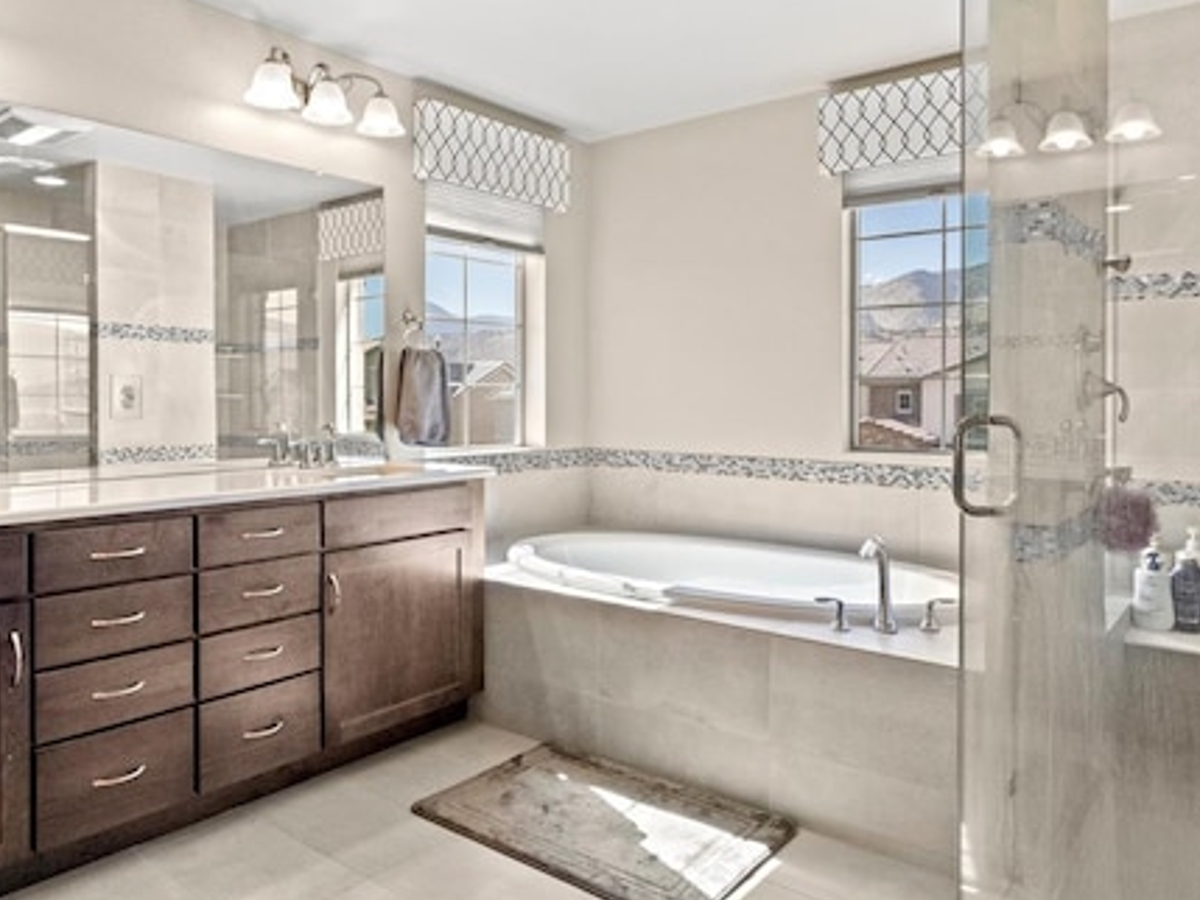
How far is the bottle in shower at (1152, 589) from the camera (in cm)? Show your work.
Endpoints: (1152, 535), (1158, 632)
True size ~ 16.4 cm
Size in pixels = sqrt((1158 - 1152)**2 + (632 - 535)**2) = 97 px
Focal length ~ 890 px
Distance from the camera = focal length * true size / size in pixels = 890 * 16.4 / 97 = 150.5 cm
